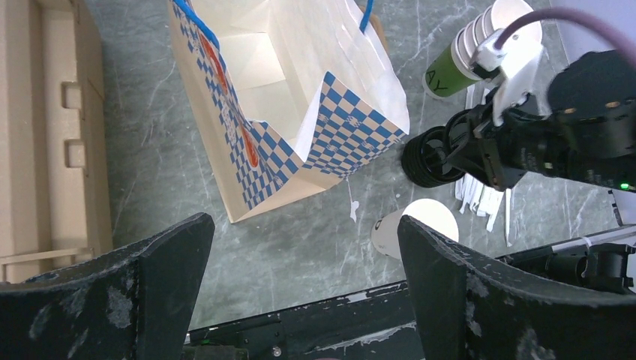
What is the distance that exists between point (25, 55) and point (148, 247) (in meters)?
0.234

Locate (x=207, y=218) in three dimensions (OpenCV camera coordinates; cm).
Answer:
(-4.9, 1.6, 14.5)

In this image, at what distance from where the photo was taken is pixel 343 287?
48.1 cm

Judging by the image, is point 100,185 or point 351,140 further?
point 100,185

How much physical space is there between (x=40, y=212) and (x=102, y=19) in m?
0.362

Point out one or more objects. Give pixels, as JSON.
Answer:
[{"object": "paper bag", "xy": [300, 90]}]

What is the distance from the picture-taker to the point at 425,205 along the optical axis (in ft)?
1.388

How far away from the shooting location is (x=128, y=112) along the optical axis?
1.448 ft

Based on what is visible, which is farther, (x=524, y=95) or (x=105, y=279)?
(x=524, y=95)

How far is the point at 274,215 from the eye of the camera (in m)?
0.472

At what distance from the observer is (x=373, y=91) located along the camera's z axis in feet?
0.788

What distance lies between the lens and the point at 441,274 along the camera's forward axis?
0.097 meters

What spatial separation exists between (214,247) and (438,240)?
38.5 cm

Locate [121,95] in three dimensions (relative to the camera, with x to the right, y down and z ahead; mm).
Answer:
(-270, -119, 443)

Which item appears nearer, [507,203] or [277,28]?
[277,28]

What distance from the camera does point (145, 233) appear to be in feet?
1.374

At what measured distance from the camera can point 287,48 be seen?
1.476ft

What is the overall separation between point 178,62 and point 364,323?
0.473 m
